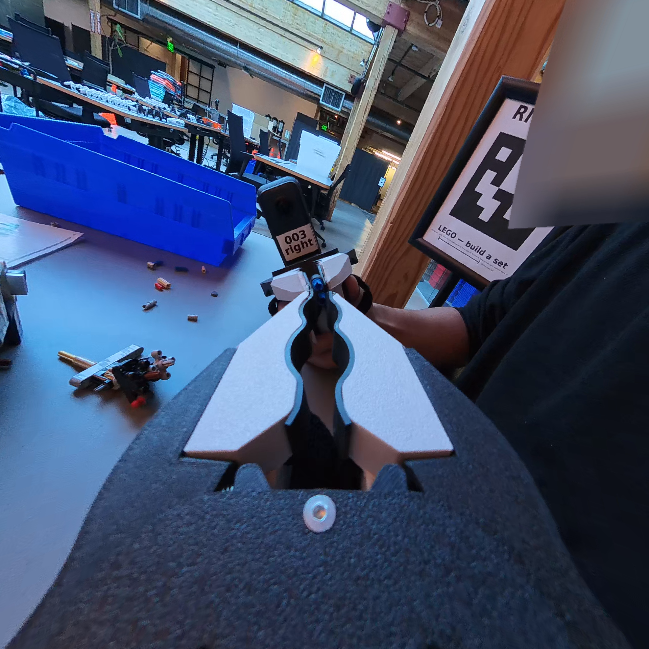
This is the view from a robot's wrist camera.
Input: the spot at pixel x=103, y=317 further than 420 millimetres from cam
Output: no
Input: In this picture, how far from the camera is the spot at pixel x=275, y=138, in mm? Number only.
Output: 4955
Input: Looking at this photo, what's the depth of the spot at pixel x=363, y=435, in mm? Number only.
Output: 68
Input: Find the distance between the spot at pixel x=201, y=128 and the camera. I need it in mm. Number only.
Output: 3592
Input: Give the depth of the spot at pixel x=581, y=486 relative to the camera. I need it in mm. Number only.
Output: 184
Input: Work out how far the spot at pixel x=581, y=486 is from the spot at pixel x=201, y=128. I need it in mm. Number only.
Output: 4698
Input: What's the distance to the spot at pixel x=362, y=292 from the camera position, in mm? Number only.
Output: 244
